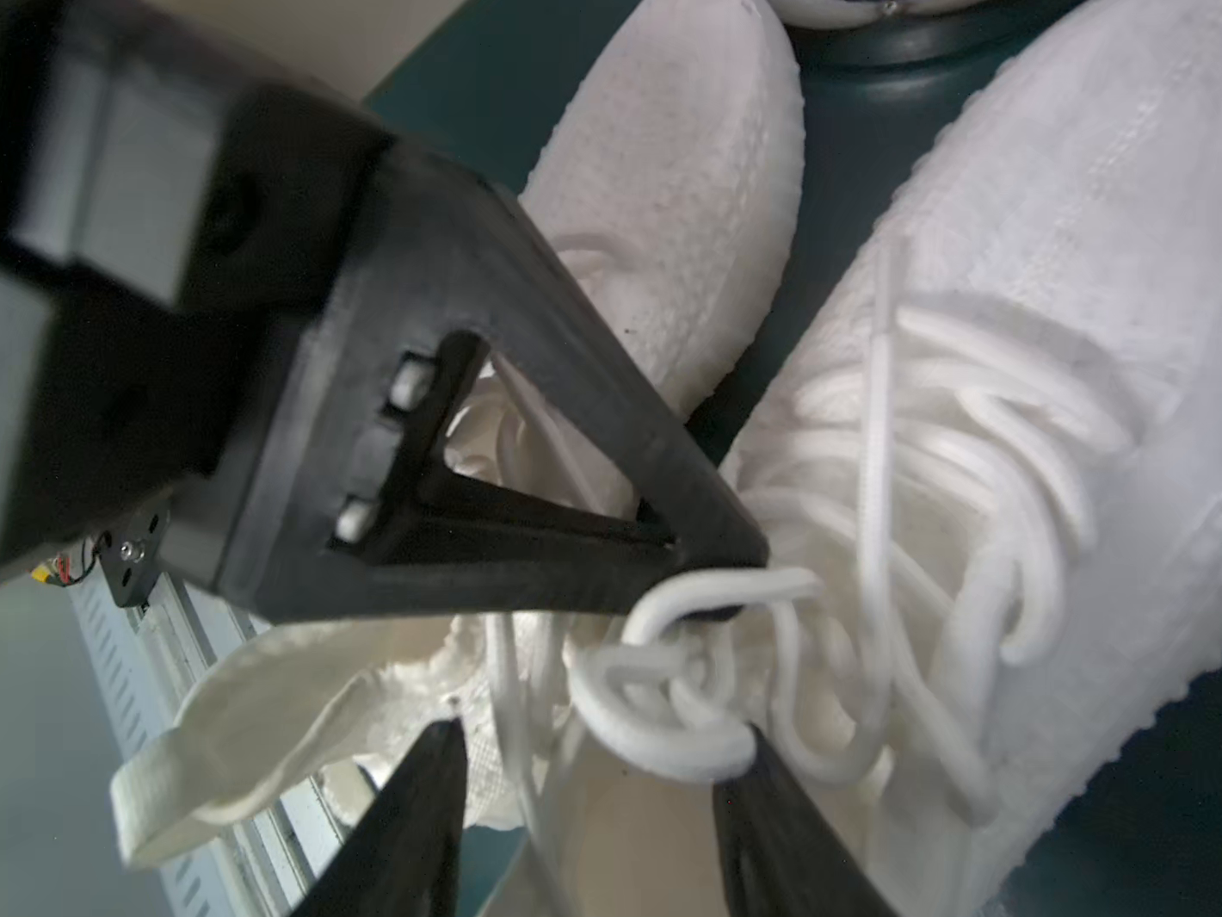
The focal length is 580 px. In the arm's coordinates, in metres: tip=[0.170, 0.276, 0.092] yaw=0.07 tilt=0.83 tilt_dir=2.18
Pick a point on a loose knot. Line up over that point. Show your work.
Loose knot: pixel (673, 693)
Spot straight below the gripper: (591, 752)
Gap right in the image ≈ 0.017 m
Gap up in the image ≈ 0.011 m
Image right, in the arm's axes = (cos(yaw), sin(yaw)) = (cos(0.07), sin(0.07)) = (0.998, 0.070)
Image up, in the arm's axes = (-sin(yaw), cos(yaw)) = (-0.070, 0.998)
Move = gap right × image right + gap up × image up = 0.017 × (0.998, 0.070) + 0.011 × (-0.070, 0.998) = (0.016, 0.012) m
Goal = tip + move = (0.170, 0.276) + (0.016, 0.012) = (0.186, 0.288) m
Distance to move = √(0.016² + 0.012²) = 0.02000 m
Lined up already (within 0.02 m)? 0.02000 ≥ 0.02, so no
